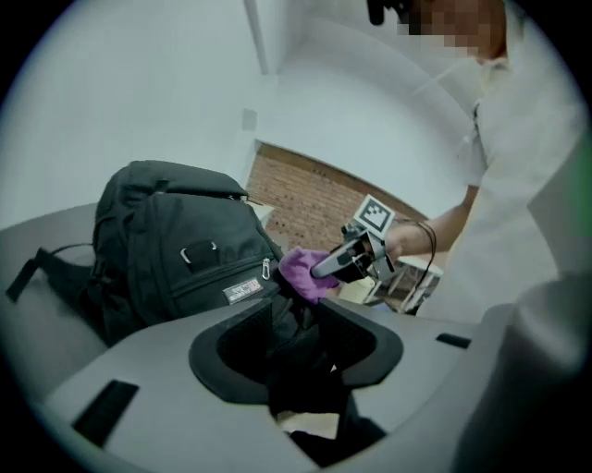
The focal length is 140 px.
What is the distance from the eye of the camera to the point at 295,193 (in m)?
1.650

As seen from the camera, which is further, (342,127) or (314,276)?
(342,127)

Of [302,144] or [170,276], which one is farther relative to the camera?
[302,144]

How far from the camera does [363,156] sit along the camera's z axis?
1412mm

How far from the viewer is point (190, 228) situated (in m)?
0.182

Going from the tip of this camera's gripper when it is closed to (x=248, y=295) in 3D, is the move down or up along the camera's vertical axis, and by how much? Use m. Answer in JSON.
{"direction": "down", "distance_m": 0.040}

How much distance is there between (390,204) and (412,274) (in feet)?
4.356

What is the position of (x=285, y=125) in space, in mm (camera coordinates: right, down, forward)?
(-105, -1168, 1295)

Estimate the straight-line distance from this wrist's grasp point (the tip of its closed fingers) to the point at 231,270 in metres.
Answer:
0.136

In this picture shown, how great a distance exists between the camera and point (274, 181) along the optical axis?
5.262 feet

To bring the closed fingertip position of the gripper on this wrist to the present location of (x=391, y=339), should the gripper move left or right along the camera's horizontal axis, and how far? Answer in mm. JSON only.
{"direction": "right", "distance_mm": 37}

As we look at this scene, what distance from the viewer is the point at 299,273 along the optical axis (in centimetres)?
24.6

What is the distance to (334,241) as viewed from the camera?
1836 millimetres

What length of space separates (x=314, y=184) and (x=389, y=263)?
5.019 feet

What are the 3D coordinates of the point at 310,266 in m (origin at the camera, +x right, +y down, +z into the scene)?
(0.028, 0.063, 0.253)

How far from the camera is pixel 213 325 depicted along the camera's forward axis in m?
0.064

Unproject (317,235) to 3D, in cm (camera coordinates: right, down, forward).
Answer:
(29.5, 3.3, 180.3)

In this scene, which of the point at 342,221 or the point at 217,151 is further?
the point at 342,221

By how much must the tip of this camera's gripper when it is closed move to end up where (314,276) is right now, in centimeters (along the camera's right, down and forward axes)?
(2.7, 2.8, 13.9)

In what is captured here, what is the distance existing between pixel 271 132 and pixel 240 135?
327mm

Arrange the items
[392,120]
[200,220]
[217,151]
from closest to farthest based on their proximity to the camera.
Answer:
[200,220], [217,151], [392,120]

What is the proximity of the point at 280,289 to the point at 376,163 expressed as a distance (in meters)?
1.810

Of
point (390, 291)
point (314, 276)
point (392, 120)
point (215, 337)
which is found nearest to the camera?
point (215, 337)

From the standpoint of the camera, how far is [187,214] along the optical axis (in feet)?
0.618

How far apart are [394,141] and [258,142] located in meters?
1.677

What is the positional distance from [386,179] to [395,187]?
17.7cm

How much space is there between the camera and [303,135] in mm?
1335
